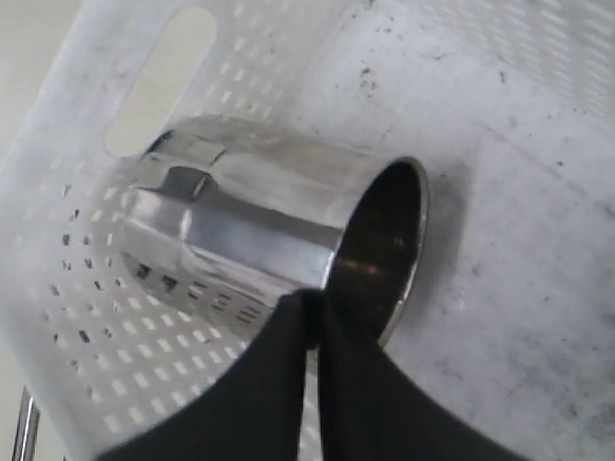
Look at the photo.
**Question:** How far off is the spot at pixel (272, 183) from whoever took this picture?
**Answer:** 13.9 cm

**Question:** Estimate the camera's range to the spot at pixel (488, 433).
**Answer:** 16.6 cm

**Question:** The spot at pixel (314, 113) — depth?
**Answer:** 19.6 cm

**Question:** Can you measure the spot at pixel (488, 433) to the spot at pixel (123, 427)?
**Answer:** 10.8 cm

**Question:** Checking: how far is the spot at pixel (493, 118) from my camera right now?
**Answer:** 16.4 cm

**Question:** Which is closest to the camera between the spot at pixel (123, 427) and the spot at pixel (343, 27)?
**Answer:** the spot at pixel (123, 427)

